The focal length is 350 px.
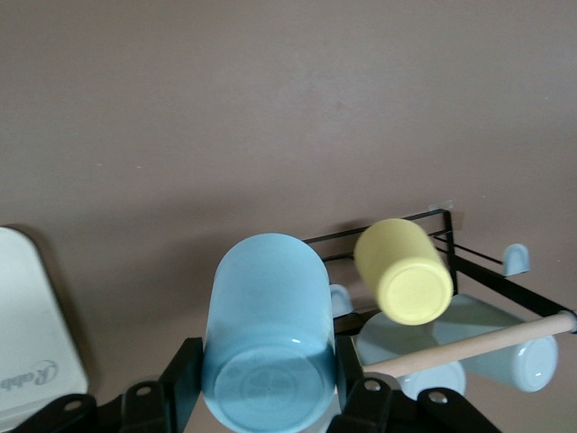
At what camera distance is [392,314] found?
0.880ft

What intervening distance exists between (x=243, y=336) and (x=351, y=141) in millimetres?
313

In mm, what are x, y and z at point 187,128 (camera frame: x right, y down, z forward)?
(-111, -98, 371)

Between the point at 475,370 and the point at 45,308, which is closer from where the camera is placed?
the point at 475,370

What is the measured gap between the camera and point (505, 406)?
0.510 metres

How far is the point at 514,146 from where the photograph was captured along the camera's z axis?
1.427 feet

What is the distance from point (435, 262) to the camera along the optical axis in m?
0.265

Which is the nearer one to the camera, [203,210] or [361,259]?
[361,259]

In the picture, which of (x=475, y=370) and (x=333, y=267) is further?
(x=333, y=267)

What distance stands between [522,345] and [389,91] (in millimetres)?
285

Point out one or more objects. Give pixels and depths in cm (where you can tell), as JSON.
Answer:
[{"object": "yellow cup", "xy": [403, 271], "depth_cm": 26.1}, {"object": "light blue cup", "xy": [271, 335], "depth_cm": 13.2}, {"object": "black wire rack", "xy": [449, 244]}]

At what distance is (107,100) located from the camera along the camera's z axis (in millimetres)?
353

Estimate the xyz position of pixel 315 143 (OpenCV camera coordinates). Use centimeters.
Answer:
(2.7, -8.6, 39.5)

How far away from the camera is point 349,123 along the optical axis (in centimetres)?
39.7

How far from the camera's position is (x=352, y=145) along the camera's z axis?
1.319 feet

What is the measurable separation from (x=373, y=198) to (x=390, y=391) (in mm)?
324

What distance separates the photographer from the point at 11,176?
352 mm

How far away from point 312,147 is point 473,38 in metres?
0.228
